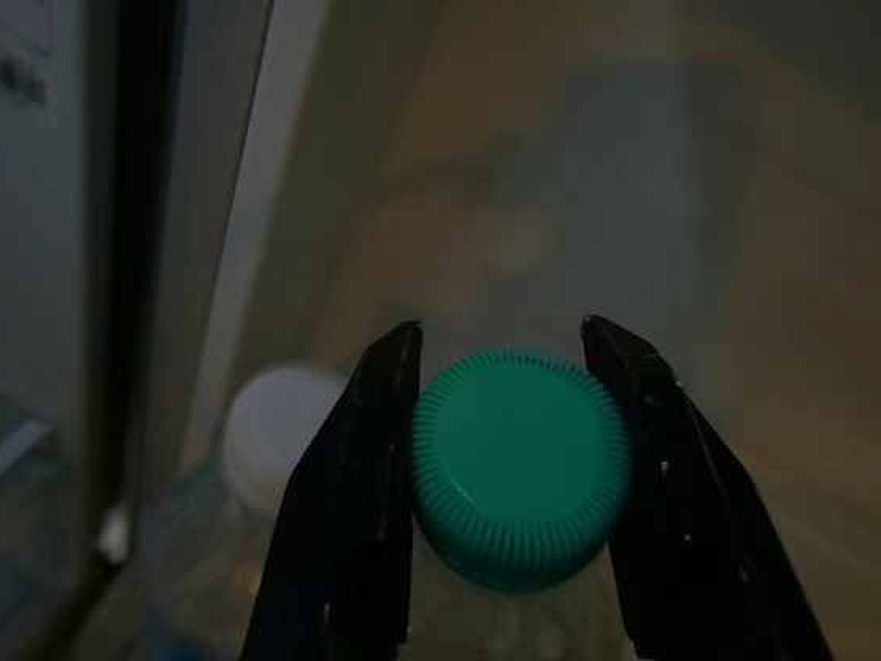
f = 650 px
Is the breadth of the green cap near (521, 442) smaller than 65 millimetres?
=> yes
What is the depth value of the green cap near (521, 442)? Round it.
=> 8 centimetres from the camera.
